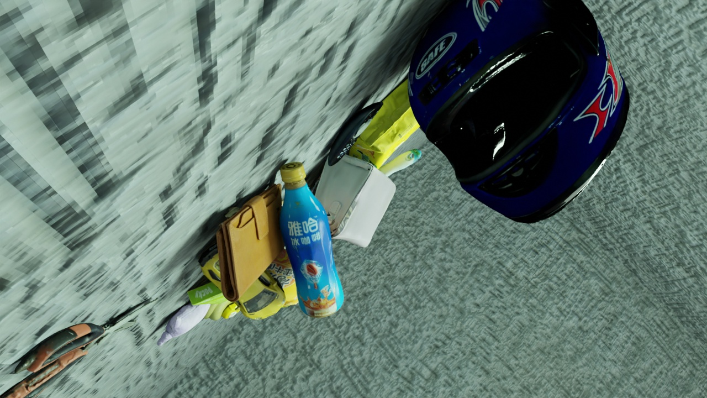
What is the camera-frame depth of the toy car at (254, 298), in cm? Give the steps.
Opposite edges: (208, 247), (276, 313)
Actual size across the view: about 13.1 cm
Apparent size = sqrt((276 - 208)^2 + (313 - 247)^2) = 95 px
Focal length: about 510 px
Distance = focal length * actual size / apparent size = 510 * 13.1 / 95 = 70.3 cm
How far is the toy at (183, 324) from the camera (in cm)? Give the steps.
Opposite edges: (158, 345), (206, 304)
Actual size across the view: about 11.1 cm
Apparent size = sqrt((206 - 158)^2 + (345 - 304)^2) = 63 px
Distance = focal length * actual size / apparent size = 510 * 11.1 / 63 = 89.9 cm
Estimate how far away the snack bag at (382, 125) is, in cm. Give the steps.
Opposite edges: (407, 93), (349, 154)
Actual size across the view: about 15.6 cm
Apparent size = sqrt((407 - 349)^2 + (154 - 93)^2) = 84 px
Distance = focal length * actual size / apparent size = 510 * 15.6 / 84 = 94.7 cm
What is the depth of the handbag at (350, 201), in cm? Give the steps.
Opposite edges: (369, 163), (332, 238)
Actual size across the view: about 15.1 cm
Apparent size = sqrt((369 - 332)^2 + (238 - 163)^2) = 84 px
Distance = focal length * actual size / apparent size = 510 * 15.1 / 84 = 91.7 cm
